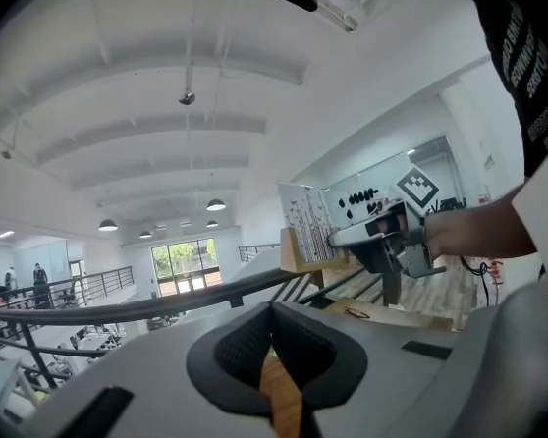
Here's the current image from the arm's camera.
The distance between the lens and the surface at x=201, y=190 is 17ft.
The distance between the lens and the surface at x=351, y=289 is 8ft.
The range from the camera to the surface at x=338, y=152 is 7ft.
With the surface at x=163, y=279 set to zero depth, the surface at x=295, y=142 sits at -9ft.
